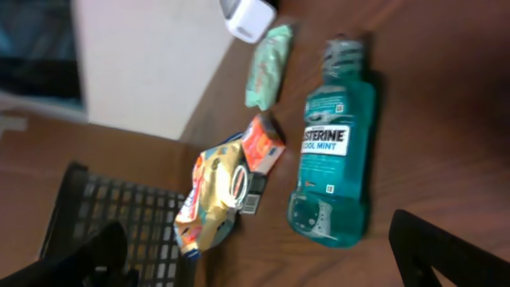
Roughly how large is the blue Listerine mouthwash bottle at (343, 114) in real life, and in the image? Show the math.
Real size ≈ 17.1 cm
Opposite edges: (322, 243), (356, 41)
Apparent size = √((356 - 322)² + (243 - 41)²) = 205 px
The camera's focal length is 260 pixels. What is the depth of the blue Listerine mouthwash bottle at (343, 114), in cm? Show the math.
Distance = focal length × real size / apparent size = 260 × 17.1 / 205 = 21.7 cm
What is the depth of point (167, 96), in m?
0.876
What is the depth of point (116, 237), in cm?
8.6
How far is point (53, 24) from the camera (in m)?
0.656
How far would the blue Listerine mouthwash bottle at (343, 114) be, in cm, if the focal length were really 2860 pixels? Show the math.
Distance = focal length × real size / apparent size = 2860 × 17.1 / 205 = 238.6 cm
